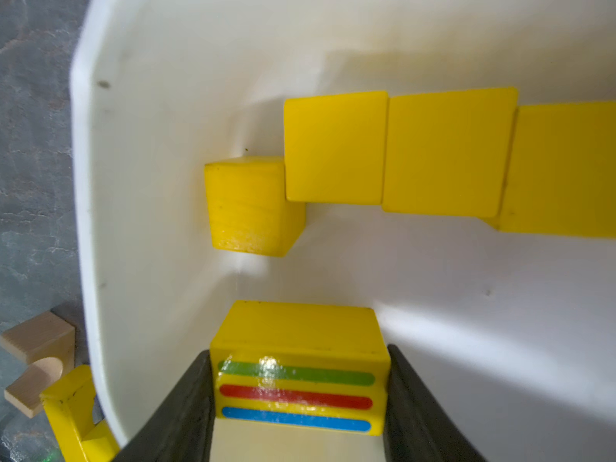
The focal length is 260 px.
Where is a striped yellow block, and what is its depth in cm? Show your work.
Pixel: (302, 361)
Endpoints: (211, 357), (388, 373)
Size in pixels = sqrt((388 - 211)**2 + (373 - 357)**2) = 178 px
Physical size ~ 5.5 cm
Depth = focal length * physical size / size in pixels = 260 * 5.5 / 178 = 8.0 cm
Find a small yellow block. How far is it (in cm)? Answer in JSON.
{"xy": [449, 130], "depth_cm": 6.9}
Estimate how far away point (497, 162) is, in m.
0.067
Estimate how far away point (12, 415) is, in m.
0.264
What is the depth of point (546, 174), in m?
0.065
